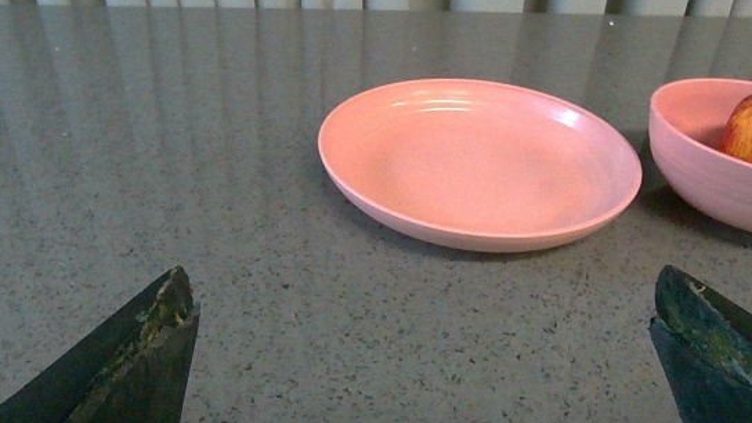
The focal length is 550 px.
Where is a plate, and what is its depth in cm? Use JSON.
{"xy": [476, 166], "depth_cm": 35.3}
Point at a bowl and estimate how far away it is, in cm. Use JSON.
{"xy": [731, 184], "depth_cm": 26.5}
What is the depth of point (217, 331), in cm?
23.6
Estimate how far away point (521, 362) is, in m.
0.224
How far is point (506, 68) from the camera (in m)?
0.536
